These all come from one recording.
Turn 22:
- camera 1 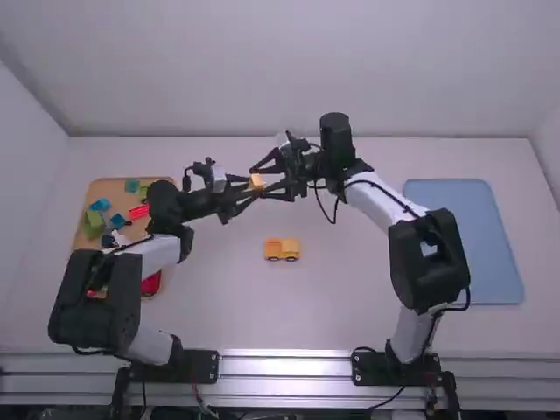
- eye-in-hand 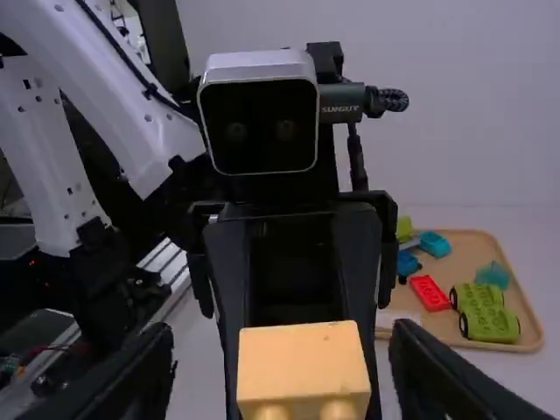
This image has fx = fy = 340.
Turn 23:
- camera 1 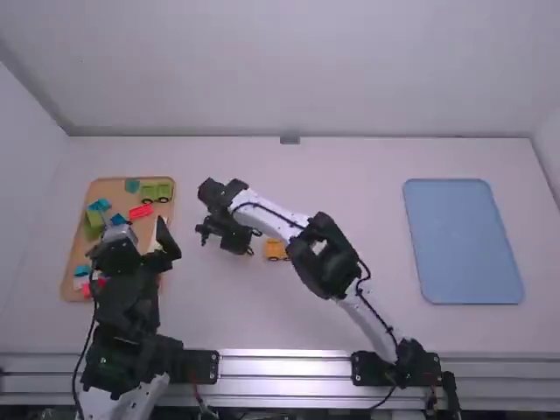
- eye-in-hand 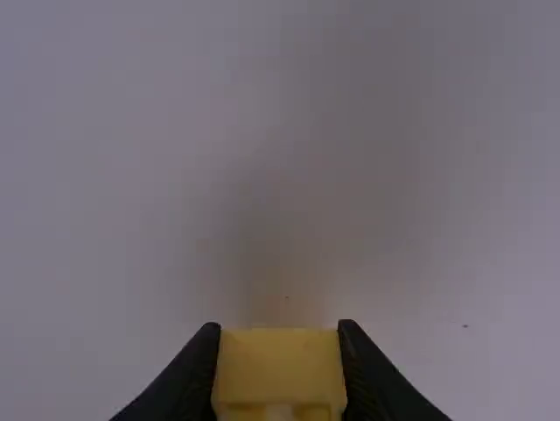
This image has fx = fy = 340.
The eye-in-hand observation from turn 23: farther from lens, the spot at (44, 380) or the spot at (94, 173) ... The spot at (44, 380).
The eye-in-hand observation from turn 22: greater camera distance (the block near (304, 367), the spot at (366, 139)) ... The spot at (366, 139).
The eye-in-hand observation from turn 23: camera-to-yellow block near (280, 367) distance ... 8.1 centimetres.
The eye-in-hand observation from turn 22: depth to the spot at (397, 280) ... 54.1 centimetres.
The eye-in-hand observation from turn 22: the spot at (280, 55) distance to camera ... 12.3 centimetres.
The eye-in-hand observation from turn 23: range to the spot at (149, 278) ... 12.2 centimetres.
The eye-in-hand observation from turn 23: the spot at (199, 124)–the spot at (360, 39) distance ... 5.1 centimetres.
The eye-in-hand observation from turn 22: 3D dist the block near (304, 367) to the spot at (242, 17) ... 74.9 centimetres.
